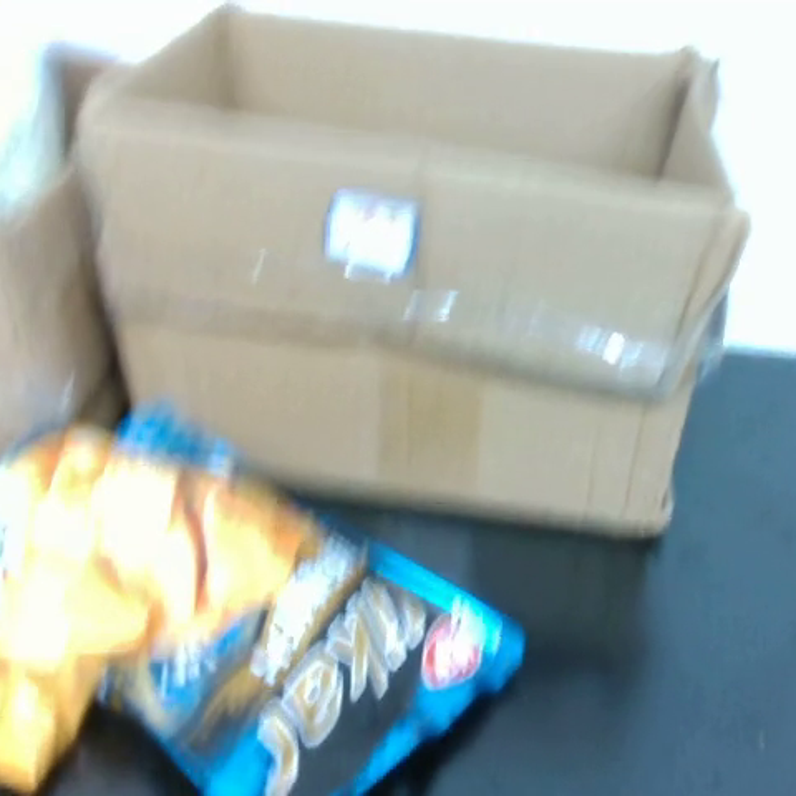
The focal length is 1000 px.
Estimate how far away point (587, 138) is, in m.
0.571
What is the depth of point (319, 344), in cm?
48.0
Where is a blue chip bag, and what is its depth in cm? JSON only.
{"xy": [319, 692], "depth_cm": 38.5}
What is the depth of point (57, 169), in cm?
47.9
